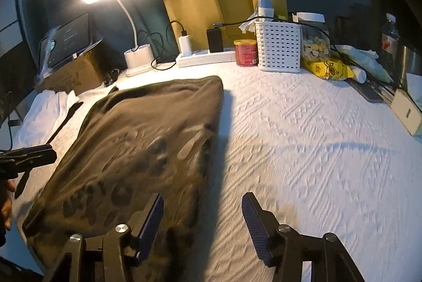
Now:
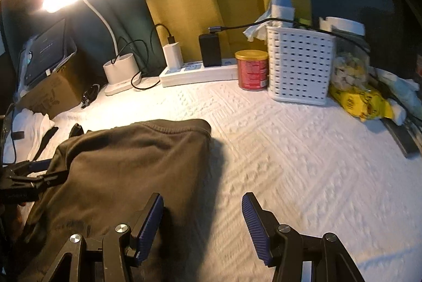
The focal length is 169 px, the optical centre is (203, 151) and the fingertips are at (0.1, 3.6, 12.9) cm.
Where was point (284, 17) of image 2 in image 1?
[267, 15]
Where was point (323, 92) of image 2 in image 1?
[297, 63]
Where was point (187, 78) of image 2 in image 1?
[198, 60]
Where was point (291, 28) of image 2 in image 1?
[271, 21]
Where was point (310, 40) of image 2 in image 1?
[283, 28]
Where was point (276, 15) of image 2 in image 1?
[261, 14]
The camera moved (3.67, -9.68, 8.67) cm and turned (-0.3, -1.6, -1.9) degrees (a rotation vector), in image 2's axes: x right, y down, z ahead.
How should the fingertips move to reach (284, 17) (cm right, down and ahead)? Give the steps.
Same point in image 1: (267, 15)
Lens distortion: too large to triangulate
Depth ~ 17.0 cm
Right of the camera ~ 12.1 cm
Down from the camera ~ -20.0 cm
From the fingertips = (right, down, depth) - fingertips = (12.1, -20.0, 17.0) - (0.1, 3.6, 12.9) = (12.0, -23.6, 4.1) cm
Between the fingers? no
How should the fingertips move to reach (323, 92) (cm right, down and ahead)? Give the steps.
Same point in image 1: (297, 63)
Lens distortion: too large to triangulate
Depth ~ 19.5 cm
Right of the camera ~ 18.1 cm
Down from the camera ~ -8.8 cm
From the fingertips = (right, down, depth) - fingertips = (18.1, -8.8, 19.5) - (0.1, 3.6, 12.9) = (18.0, -12.4, 6.6) cm
Between the fingers? no
